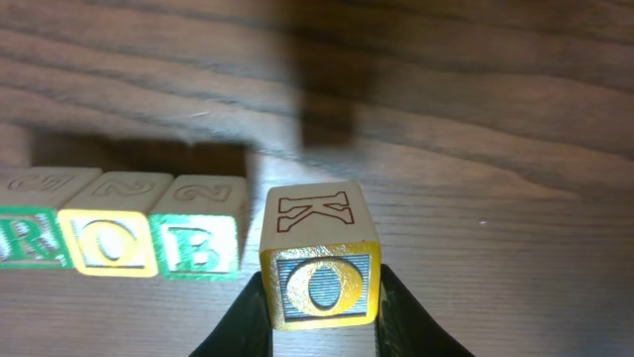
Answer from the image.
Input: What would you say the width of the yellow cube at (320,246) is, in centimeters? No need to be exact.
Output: 3 centimeters
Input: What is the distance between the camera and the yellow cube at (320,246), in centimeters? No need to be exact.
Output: 8 centimeters
